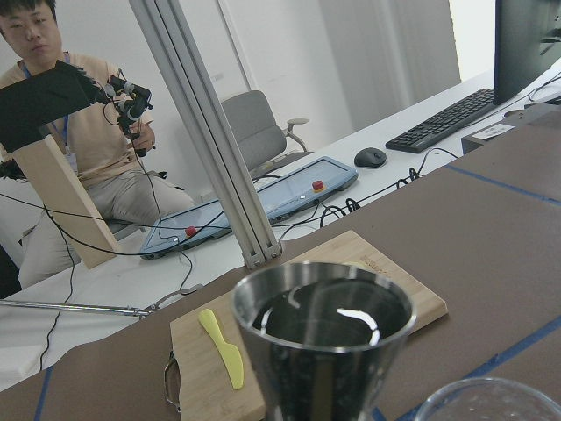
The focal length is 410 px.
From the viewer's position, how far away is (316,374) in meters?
0.205

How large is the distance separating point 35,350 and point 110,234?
444 millimetres

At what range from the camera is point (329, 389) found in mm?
209

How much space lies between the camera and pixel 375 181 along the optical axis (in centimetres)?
108.6

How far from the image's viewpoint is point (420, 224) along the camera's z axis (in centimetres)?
65.5

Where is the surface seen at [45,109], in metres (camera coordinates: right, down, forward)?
(-0.625, -0.275, 1.078)

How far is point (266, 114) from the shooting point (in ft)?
8.330

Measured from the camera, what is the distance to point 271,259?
708 mm

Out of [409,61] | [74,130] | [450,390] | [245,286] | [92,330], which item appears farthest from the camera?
[409,61]

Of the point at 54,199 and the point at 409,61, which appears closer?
the point at 54,199

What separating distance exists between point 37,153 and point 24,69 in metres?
0.621

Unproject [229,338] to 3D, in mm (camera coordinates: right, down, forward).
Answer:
(-69, 169, 547)

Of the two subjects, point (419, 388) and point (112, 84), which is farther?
point (112, 84)

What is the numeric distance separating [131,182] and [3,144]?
530 mm

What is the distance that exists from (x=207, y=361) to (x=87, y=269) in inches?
34.68

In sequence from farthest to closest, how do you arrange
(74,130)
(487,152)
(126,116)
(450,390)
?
(74,130)
(126,116)
(487,152)
(450,390)

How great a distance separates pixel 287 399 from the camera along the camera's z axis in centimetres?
21.9

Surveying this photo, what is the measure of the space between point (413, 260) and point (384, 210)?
0.167 metres

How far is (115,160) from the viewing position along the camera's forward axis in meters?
1.643

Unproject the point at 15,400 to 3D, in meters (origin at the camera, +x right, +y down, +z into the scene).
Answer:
(-0.409, 0.289, 0.623)

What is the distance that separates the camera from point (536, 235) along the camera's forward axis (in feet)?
1.777

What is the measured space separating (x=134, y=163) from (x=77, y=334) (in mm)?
901

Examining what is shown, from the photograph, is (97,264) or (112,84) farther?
(97,264)
